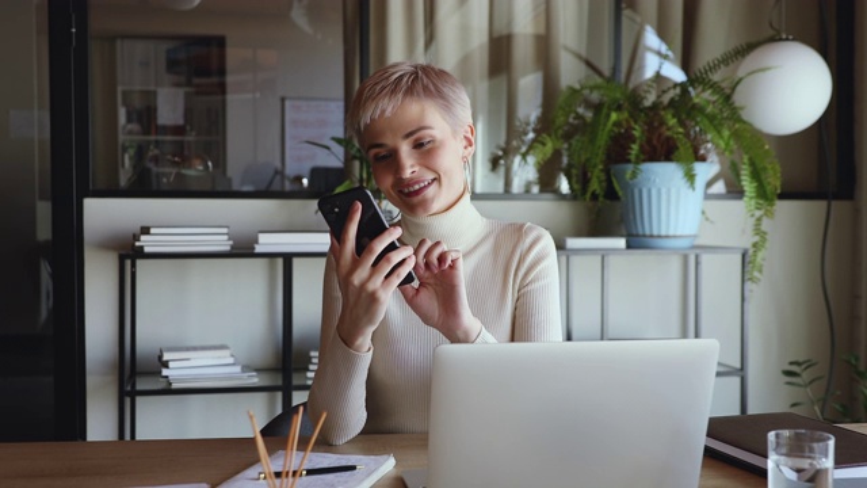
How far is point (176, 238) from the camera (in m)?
3.366
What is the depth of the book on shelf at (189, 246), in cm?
335.9
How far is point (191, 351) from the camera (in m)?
3.428
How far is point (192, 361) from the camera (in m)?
3.401
